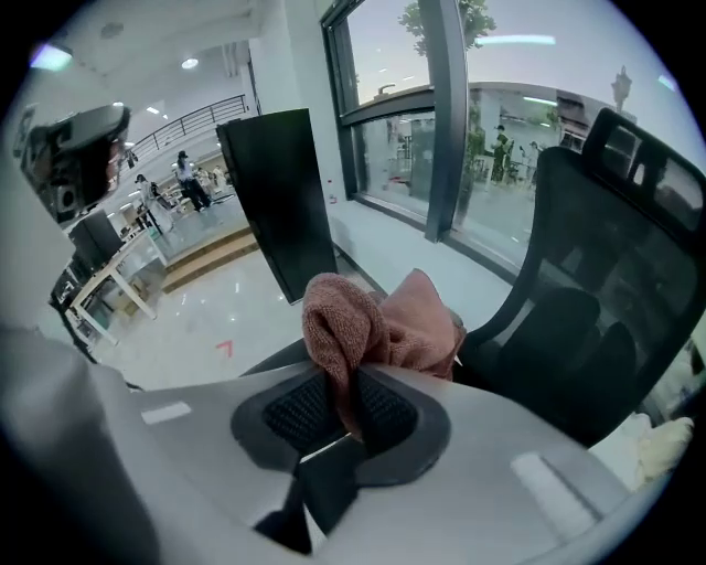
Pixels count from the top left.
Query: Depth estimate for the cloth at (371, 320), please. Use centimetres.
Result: 10.0 cm or so.
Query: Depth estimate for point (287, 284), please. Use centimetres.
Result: 100.3 cm or so.
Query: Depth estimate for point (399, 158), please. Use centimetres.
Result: 90.7 cm or so.
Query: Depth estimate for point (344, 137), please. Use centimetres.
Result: 109.1 cm or so.
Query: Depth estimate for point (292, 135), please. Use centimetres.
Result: 56.0 cm or so.
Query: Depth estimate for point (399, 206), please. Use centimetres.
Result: 107.6 cm or so.
